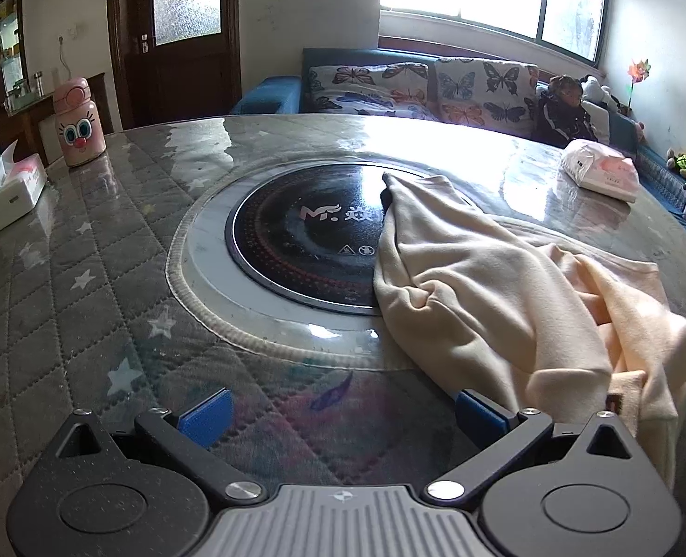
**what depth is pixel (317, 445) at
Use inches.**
5.8 in

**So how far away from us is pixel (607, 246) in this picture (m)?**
0.300 m

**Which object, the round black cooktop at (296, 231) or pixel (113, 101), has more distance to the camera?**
pixel (113, 101)

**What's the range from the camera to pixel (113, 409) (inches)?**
5.9 in

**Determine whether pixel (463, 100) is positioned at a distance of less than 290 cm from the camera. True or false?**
true

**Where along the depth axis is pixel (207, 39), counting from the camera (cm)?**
166.2 cm

